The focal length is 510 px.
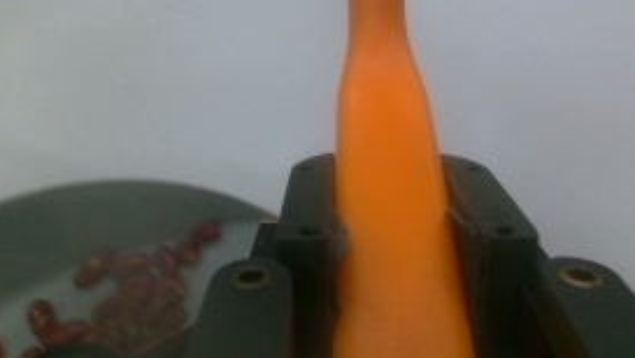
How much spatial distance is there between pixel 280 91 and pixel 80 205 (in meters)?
0.121

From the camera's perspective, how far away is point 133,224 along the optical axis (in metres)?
0.214

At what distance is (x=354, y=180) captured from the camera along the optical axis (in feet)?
0.330

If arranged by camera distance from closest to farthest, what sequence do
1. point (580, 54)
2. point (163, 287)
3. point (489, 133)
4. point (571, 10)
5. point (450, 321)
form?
point (450, 321), point (163, 287), point (489, 133), point (580, 54), point (571, 10)

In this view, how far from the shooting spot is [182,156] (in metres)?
0.253

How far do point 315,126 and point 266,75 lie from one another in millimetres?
60

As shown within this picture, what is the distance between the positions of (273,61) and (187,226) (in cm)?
13.2

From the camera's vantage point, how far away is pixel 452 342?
74mm

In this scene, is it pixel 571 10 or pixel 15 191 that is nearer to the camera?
pixel 15 191

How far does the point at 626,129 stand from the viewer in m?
0.225

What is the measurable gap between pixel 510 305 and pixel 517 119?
182 mm

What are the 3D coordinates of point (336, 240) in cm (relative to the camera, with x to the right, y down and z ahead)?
(0.3, 1.0, 8.6)

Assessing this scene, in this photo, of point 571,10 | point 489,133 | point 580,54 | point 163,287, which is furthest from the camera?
point 571,10

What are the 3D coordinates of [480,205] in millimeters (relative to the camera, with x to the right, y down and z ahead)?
(28, 5, 86)

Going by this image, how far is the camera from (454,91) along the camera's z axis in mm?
261

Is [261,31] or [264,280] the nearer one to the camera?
[264,280]

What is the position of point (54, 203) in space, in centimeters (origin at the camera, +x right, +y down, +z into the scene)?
(-10.3, 0.9, 20.3)

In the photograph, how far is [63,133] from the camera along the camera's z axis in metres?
0.281

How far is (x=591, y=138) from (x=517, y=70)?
0.062 meters

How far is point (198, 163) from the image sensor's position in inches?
9.74

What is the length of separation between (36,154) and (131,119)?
51 millimetres

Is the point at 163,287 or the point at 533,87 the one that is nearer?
the point at 163,287

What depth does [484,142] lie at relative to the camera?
0.230 m
